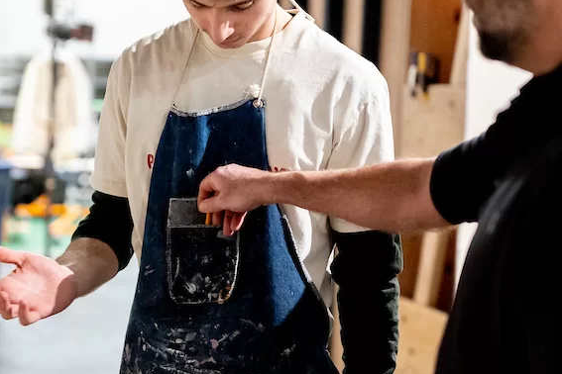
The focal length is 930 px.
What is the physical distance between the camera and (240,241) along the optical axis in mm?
1432

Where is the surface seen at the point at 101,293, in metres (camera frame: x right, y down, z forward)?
(-1.38, 0.82, 7.11)

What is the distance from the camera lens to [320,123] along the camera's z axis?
56.6 inches

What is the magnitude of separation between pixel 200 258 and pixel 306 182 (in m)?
0.22

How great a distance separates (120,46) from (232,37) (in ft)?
25.6

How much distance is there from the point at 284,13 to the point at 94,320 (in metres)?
5.00

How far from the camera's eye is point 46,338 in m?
5.61

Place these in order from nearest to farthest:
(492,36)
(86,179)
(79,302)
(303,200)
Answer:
(492,36) < (303,200) < (79,302) < (86,179)

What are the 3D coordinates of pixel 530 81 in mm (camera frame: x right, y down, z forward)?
(283, -120, 1051)

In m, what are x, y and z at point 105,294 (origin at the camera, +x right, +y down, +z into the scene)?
(-1.34, 0.82, 7.07)

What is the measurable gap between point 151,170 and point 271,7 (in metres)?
0.32

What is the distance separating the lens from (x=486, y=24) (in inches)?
40.5

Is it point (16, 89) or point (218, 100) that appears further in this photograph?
point (16, 89)

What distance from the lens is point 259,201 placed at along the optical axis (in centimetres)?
135

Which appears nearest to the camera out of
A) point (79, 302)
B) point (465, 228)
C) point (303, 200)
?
point (303, 200)

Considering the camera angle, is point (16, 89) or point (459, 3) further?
point (16, 89)

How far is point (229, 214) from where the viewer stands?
1.39m

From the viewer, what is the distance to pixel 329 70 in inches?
56.3

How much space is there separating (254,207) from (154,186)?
0.19 m

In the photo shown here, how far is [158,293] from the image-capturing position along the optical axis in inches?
57.6

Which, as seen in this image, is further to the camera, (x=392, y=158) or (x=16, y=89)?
(x=16, y=89)

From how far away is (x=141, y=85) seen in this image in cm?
150

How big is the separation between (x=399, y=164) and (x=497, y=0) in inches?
15.8
